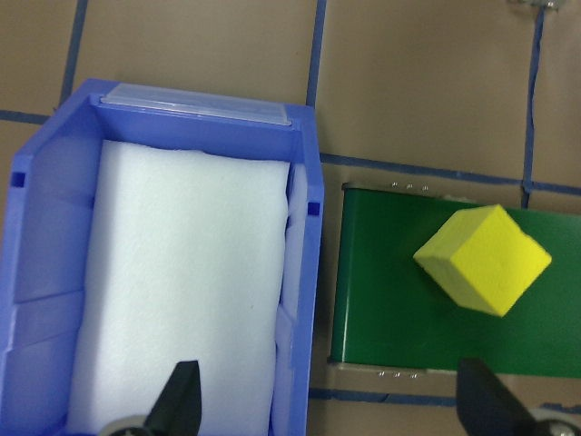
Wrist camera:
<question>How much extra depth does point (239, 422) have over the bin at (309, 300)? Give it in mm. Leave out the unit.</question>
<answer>86</answer>
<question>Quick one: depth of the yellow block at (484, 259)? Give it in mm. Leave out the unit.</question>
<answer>307</answer>
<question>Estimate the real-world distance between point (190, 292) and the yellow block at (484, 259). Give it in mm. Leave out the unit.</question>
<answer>241</answer>
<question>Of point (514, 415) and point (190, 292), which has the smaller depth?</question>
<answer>point (514, 415)</answer>
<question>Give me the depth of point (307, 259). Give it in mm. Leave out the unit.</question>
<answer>281</answer>
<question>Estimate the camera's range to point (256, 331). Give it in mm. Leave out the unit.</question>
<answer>373</answer>
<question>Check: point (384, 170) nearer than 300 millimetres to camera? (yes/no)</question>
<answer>No.</answer>
